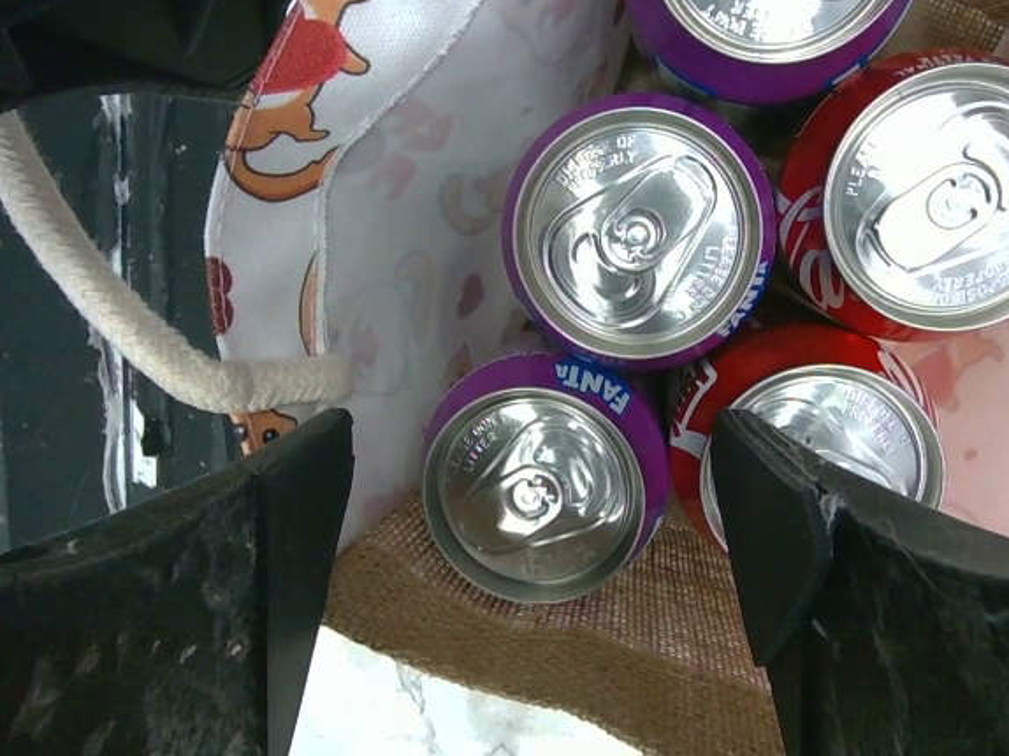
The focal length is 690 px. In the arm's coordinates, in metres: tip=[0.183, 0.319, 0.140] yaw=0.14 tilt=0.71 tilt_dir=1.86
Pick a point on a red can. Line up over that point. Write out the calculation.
Red can: pixel (939, 185)
Where the gripper would land: (543, 403)
Offset right in the image ~ 0.082 m
Offset up in the image ~ 0.050 m
Image right, in the arm's axes = (cos(yaw), sin(yaw)) = (cos(0.14), sin(0.14)) = (0.990, 0.140)
Image up, in the arm's axes = (-sin(yaw), cos(yaw)) = (-0.140, 0.990)
Move = offset right * image right + offset up * image up = 0.082 * (0.990, 0.140) + 0.050 * (-0.140, 0.990) = (0.074, 0.061) m
New position = tip + move = (0.183, 0.319) + (0.074, 0.061) = (0.257, 0.380) m
Length of the move = sqrt(0.074**2 + 0.061**2) = 0.096 m
Lined up already (within 0.02 m)? 0.096 >= 0.02, so no
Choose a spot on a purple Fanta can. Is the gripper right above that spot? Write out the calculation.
Purple Fanta can: pixel (545, 475)
Where the gripper would land: (543, 403)
Offset right in the image ~ 0.001 m
Offset up in the image ~ -0.017 m
Image right, in the arm's axes = (cos(yaw), sin(yaw)) = (cos(0.14), sin(0.14)) = (0.990, 0.140)
Image up, in the arm's axes = (-sin(yaw), cos(yaw)) = (-0.140, 0.990)
Move = offset right * image right + offset up * image up = 0.001 * (0.990, 0.140) + (-0.017) * (-0.140, 0.990) = (0.003, -0.017) m
New position = tip + move = (0.183, 0.319) + (0.003, -0.017) = (0.186, 0.302) m
Length of the move = sqrt(0.003**2 + (-0.017)**2) = 0.017 m
Lined up (within 0.02 m)? 0.017 < 0.02, so yes
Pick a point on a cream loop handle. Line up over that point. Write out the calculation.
Cream loop handle: pixel (213, 385)
Where the gripper would land: (543, 403)
Offset right in the image ~ -0.056 m
Offset up in the image ~ 0.013 m
Image right, in the arm's axes = (cos(yaw), sin(yaw)) = (cos(0.14), sin(0.14)) = (0.990, 0.140)
Image up, in the arm's axes = (-sin(yaw), cos(yaw)) = (-0.140, 0.990)
Move = offset right * image right + offset up * image up = -0.056 * (0.990, 0.140) + 0.013 * (-0.140, 0.990) = (-0.057, 0.005) m
New position = tip + move = (0.183, 0.319) + (-0.057, 0.005) = (0.126, 0.324) m
Length of the move = sqrt((-0.057)**2 + 0.005**2) = 0.057 m
Lined up already (within 0.02 m)? 0.057 >= 0.02, so no
